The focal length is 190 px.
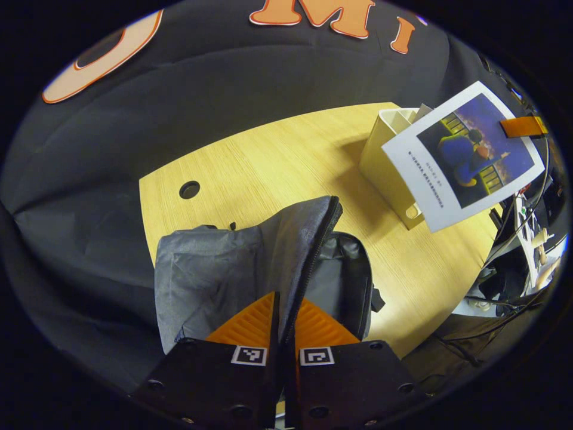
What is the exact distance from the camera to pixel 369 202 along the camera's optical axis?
0.428m

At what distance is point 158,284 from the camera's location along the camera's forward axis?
0.916 feet

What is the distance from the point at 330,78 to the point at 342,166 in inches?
13.99

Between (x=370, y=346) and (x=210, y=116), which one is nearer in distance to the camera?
(x=370, y=346)

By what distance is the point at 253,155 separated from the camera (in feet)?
1.585

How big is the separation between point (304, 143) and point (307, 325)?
520 millimetres

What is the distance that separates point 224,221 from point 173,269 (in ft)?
0.513

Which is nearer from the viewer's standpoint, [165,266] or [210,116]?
[165,266]

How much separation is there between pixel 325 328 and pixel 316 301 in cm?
23.4

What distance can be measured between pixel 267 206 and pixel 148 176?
1.263 feet

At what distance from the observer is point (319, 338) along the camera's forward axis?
0.078 metres

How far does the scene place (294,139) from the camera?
520 mm

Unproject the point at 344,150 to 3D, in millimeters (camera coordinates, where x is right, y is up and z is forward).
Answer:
(168, 213, 508)

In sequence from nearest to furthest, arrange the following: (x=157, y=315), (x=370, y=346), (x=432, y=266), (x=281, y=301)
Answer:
(x=370, y=346), (x=281, y=301), (x=157, y=315), (x=432, y=266)

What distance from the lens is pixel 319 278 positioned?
318 mm

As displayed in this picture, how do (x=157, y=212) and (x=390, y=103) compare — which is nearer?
(x=157, y=212)

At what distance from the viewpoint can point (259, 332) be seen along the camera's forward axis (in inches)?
3.26

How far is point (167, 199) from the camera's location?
413mm

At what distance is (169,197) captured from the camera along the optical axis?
417 millimetres

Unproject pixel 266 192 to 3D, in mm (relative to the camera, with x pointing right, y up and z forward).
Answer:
(-45, 58, 427)

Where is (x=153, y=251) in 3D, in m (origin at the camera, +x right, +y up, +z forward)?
(-0.300, -0.093, 0.350)

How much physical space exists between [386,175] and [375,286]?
0.275m

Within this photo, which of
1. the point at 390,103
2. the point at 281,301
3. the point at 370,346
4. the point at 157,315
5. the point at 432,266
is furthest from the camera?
the point at 390,103
